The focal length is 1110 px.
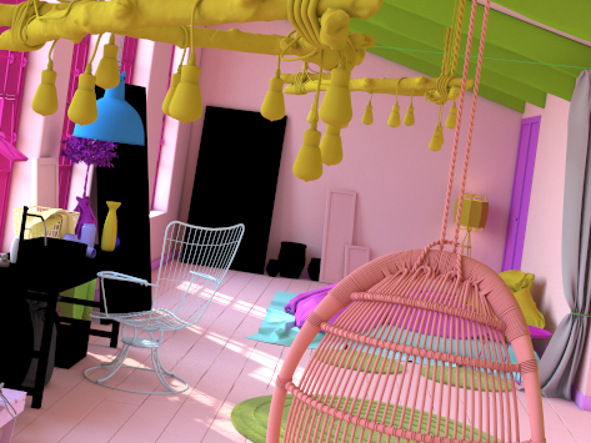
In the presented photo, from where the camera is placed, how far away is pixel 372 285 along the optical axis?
3325 mm

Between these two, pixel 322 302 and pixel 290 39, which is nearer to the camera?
pixel 322 302

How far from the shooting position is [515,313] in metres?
3.13

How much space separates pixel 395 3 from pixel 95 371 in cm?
409

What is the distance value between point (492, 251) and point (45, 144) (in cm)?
835

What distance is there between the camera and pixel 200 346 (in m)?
9.66

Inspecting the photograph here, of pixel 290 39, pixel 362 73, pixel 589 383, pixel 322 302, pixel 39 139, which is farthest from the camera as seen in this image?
pixel 362 73

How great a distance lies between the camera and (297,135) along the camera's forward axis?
15.5 m

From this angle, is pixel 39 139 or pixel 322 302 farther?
pixel 39 139

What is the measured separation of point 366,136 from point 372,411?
7801mm

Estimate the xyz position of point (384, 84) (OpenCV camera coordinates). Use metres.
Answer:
(0.70, -1.09, 8.82)

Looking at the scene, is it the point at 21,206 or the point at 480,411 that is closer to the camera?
the point at 480,411

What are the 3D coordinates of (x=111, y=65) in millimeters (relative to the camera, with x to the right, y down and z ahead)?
(-708, -602, 4208)

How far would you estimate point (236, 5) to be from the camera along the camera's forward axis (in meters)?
3.20

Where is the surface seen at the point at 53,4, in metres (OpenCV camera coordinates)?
(-0.95, -0.85, 4.25)

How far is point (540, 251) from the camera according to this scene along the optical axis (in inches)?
490

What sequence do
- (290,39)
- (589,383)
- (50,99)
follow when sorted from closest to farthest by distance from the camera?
1. (290,39)
2. (50,99)
3. (589,383)

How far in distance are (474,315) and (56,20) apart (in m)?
1.77

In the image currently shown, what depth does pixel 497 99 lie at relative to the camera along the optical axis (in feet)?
49.6

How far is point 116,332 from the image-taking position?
902 centimetres

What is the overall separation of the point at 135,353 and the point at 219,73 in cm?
726

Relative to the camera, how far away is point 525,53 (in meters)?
9.61

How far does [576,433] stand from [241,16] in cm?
617
